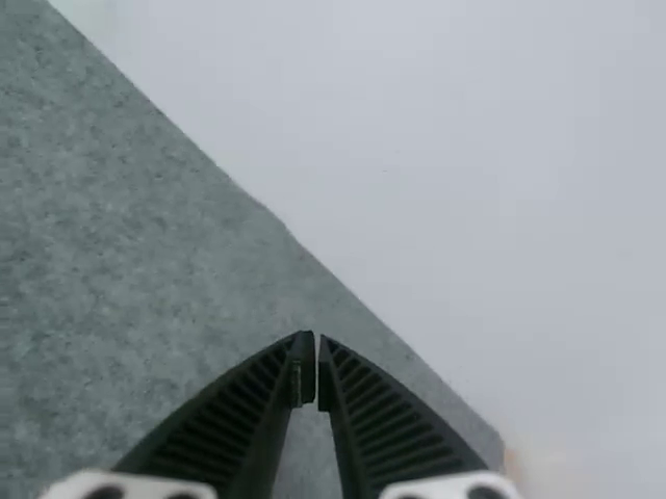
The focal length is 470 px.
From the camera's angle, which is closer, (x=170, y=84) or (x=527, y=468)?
(x=170, y=84)

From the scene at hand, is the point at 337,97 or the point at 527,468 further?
the point at 527,468

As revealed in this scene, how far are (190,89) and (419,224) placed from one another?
0.833 feet

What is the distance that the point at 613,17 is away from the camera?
337 mm

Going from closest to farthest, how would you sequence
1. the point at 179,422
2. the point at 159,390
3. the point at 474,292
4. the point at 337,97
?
the point at 179,422, the point at 159,390, the point at 337,97, the point at 474,292

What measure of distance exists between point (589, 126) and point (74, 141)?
15.59 inches

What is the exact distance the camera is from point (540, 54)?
35.7 centimetres

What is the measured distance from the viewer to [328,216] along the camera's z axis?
0.484 meters

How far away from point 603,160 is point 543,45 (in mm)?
113

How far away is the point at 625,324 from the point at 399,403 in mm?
478

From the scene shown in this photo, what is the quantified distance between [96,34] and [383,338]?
1.331ft

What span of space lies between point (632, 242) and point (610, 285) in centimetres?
5.2

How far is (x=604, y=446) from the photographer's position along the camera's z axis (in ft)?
1.922

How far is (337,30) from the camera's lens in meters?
0.379

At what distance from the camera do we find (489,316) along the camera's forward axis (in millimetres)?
525

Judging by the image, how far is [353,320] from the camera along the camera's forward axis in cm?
49.8

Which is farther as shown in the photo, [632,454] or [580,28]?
[632,454]

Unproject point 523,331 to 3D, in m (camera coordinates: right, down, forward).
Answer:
(0.201, 0.090, 0.523)

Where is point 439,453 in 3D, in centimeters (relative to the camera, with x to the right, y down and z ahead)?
(1.8, 3.7, 8.5)

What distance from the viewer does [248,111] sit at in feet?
1.432

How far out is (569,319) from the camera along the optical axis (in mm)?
499

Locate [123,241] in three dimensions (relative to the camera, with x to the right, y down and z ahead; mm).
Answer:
(-157, -6, 336)

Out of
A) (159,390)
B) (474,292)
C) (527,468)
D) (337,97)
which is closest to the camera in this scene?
(159,390)
